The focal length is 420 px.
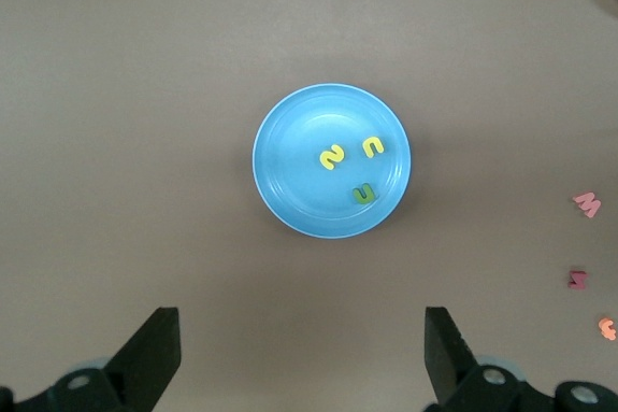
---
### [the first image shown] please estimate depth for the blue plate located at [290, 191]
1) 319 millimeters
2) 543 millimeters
2)

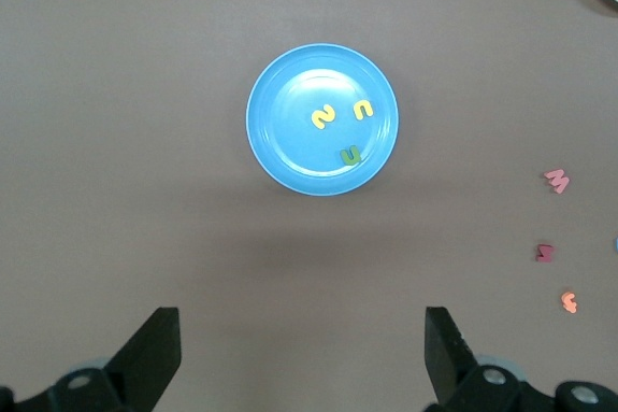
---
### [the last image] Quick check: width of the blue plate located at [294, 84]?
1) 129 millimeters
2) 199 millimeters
2)

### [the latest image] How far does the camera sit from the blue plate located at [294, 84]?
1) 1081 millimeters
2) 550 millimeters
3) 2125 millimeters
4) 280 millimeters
2)

